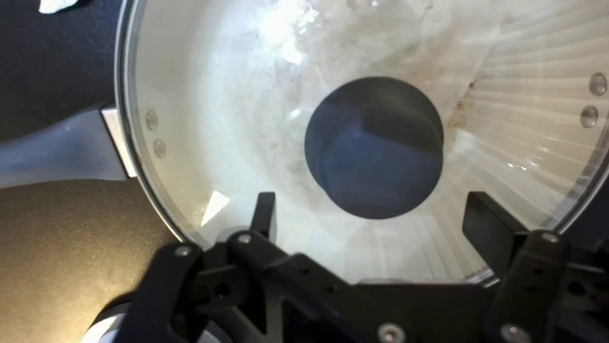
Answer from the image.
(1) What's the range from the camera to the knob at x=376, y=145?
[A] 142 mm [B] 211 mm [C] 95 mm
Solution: A
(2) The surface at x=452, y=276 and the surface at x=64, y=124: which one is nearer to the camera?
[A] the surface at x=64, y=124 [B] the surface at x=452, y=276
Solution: A
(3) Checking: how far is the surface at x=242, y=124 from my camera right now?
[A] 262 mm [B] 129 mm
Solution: A
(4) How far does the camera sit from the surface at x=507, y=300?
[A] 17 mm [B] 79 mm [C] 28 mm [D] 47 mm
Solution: B
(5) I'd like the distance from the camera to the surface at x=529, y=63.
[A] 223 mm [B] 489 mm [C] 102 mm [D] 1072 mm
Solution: A
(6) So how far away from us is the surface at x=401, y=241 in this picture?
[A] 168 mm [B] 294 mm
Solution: B
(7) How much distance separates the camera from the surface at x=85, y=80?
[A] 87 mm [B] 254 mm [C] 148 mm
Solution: B
